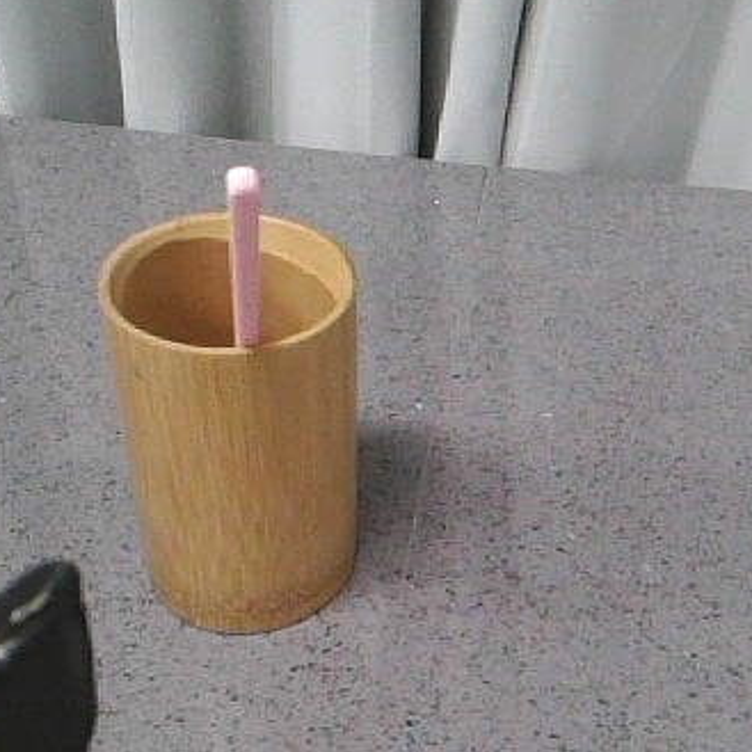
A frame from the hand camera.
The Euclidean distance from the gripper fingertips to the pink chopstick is 6.2 inches.
